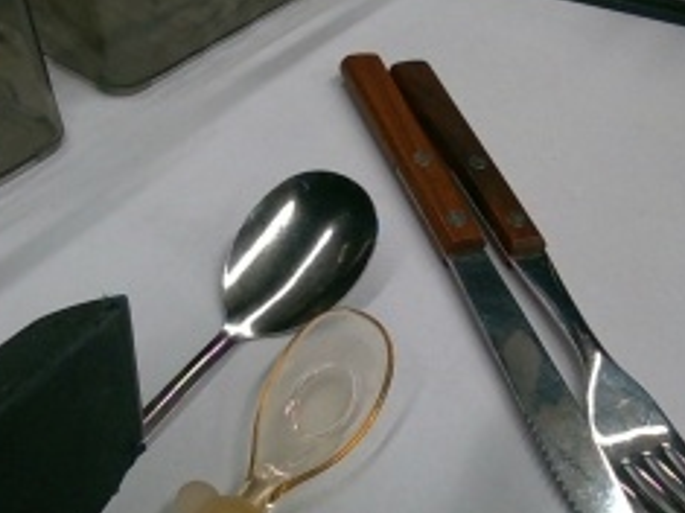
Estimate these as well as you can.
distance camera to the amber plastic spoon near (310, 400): 6.2 in
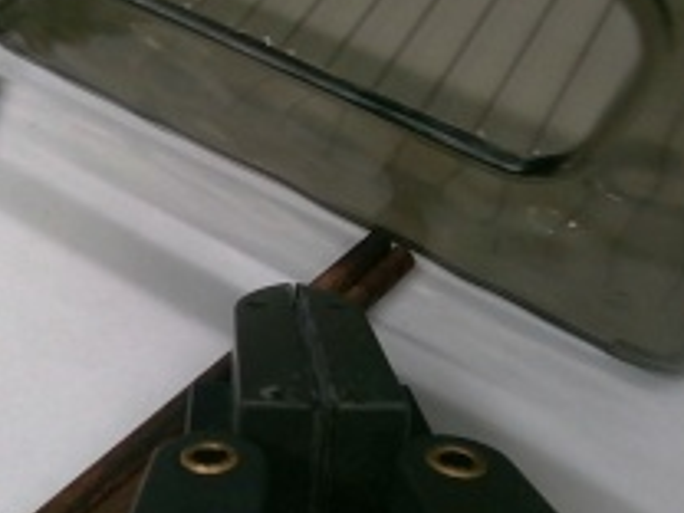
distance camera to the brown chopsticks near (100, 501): 3.3 in
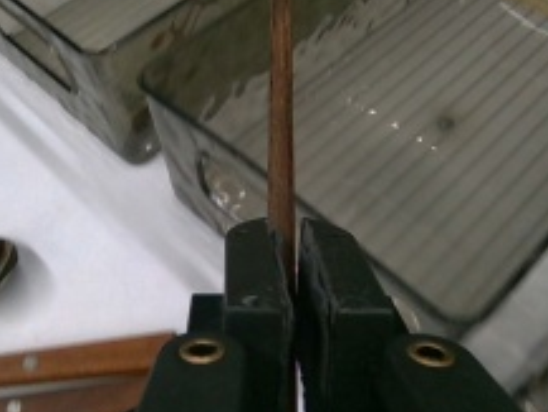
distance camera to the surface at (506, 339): 9.1 in
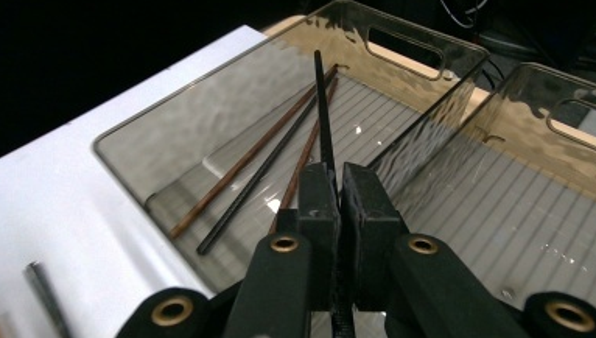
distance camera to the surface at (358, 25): 13.0 in
